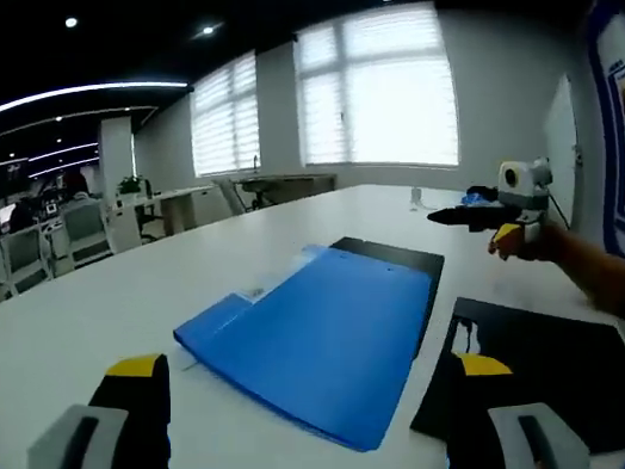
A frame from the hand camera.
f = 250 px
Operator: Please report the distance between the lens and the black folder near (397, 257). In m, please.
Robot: Roughly 0.487 meters
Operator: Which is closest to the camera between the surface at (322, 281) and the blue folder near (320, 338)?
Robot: The blue folder near (320, 338)
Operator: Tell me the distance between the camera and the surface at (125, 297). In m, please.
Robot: Roughly 0.371 meters
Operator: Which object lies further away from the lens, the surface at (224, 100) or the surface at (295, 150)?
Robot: The surface at (224, 100)
